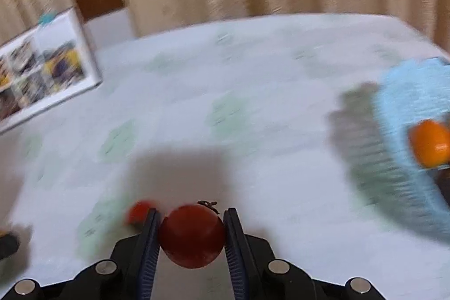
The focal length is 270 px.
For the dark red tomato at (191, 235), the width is 2.8 cm.
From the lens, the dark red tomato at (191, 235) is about 10.5 cm away.
